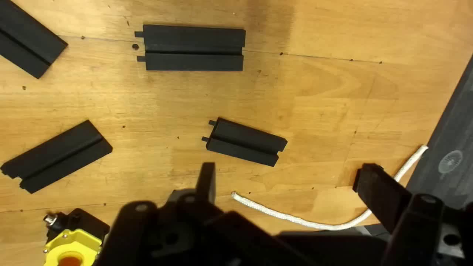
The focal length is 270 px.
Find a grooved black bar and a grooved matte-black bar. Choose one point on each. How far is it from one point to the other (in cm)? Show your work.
Grooved black bar: pixel (160, 61), depth ~ 41.4 cm
Grooved matte-black bar: pixel (58, 157), depth ~ 44.5 cm
Offset in the image plane ~ 23.1 cm
Depth offset = 44.5 - 41.4 = 3.1 cm
Total distance = sqrt(offset in the image plane**2 + depth offset**2) = sqrt(23.1**2 + 3.1**2) = 23.3 cm
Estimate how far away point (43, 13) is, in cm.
35.9
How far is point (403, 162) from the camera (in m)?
0.667
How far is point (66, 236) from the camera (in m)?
0.467
